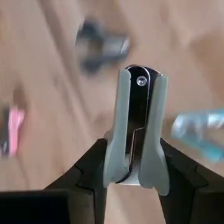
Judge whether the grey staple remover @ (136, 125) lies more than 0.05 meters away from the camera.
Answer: Yes.
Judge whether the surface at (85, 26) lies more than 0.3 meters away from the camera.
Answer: No.
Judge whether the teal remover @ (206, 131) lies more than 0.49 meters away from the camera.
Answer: No.
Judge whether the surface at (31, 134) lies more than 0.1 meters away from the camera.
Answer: Yes.
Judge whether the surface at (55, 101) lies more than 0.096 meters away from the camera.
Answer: Yes.
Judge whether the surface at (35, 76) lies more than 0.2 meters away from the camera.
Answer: Yes.
